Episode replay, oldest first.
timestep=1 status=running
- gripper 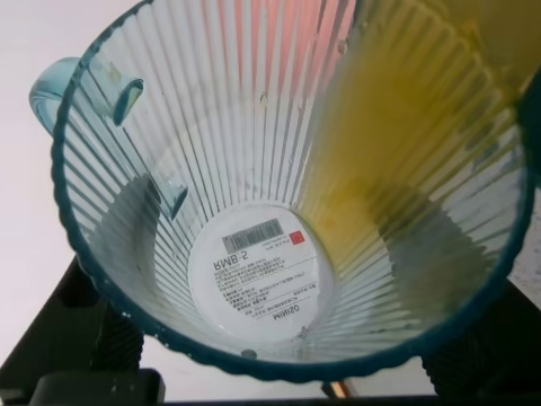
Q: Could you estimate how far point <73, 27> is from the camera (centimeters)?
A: 27 centimeters
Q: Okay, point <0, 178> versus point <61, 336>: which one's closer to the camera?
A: point <61, 336>
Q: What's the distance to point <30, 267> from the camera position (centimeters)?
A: 26 centimeters
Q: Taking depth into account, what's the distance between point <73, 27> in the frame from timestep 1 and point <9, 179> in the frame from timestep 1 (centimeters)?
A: 13 centimeters
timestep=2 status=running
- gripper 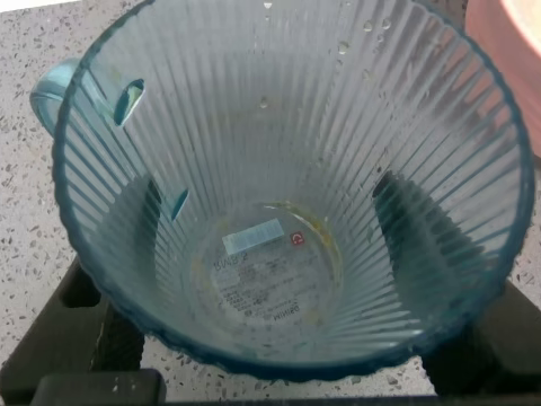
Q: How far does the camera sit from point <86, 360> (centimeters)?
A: 6 centimeters
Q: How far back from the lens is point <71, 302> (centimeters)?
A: 7 centimeters
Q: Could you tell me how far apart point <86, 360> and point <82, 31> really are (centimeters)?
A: 22 centimeters
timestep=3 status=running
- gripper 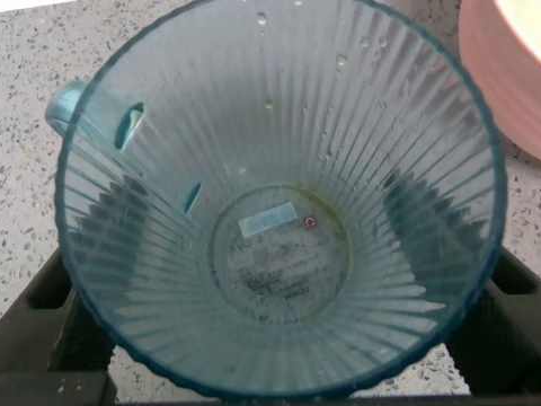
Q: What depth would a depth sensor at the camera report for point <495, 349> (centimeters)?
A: 8 centimeters
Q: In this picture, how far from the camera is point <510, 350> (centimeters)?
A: 8 centimeters
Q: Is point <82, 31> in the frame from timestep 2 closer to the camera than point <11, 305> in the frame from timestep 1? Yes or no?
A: yes
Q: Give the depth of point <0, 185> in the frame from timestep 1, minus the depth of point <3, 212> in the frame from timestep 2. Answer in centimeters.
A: 8 centimeters
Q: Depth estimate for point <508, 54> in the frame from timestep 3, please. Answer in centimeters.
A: 12 centimeters
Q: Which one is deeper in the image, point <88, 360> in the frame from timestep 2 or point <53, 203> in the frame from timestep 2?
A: point <53, 203> in the frame from timestep 2
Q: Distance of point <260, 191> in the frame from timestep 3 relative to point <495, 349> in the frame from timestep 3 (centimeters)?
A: 10 centimeters
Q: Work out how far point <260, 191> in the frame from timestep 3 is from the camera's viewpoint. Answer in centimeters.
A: 16 centimeters
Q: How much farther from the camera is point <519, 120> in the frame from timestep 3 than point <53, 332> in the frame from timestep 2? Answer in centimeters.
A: 7 centimeters
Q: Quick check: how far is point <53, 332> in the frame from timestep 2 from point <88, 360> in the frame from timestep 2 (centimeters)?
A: 1 centimeter
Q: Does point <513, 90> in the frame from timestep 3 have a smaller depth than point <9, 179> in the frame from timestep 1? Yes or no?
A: yes
